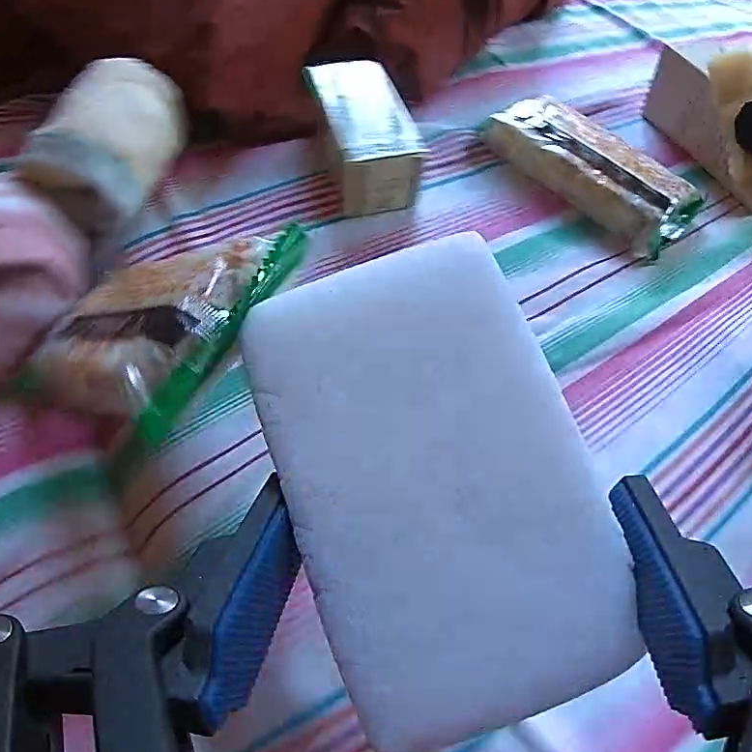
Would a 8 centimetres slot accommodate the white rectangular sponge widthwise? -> yep
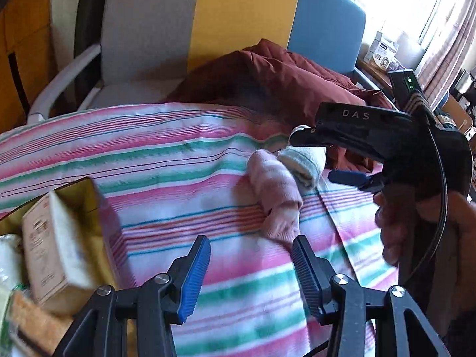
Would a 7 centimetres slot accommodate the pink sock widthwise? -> yep
